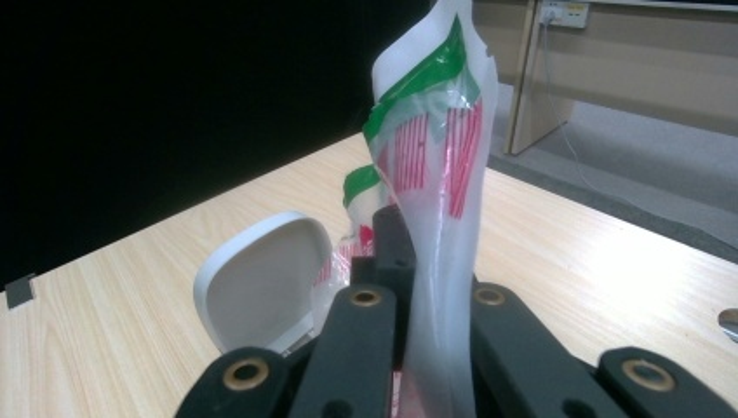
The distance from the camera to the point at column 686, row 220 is 147.3 centimeters.
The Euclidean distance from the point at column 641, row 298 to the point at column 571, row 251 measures 7.6 centimeters.
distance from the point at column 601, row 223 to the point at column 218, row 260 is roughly 43.9 centimeters
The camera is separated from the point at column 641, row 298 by 35.3 centimeters.
